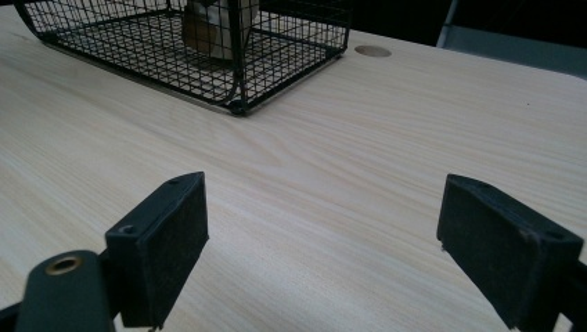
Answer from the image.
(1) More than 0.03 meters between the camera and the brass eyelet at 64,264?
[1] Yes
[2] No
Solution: [1]
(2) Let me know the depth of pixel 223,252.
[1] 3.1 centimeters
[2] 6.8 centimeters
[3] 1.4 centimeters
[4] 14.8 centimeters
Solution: [4]
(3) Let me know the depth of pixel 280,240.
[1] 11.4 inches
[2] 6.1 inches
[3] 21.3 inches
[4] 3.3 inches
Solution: [2]
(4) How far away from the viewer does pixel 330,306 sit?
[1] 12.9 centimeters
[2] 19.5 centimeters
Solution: [1]
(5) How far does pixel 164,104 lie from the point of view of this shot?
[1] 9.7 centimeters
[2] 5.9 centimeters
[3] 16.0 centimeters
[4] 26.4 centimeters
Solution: [4]
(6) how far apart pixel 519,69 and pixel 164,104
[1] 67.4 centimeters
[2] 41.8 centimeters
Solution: [2]
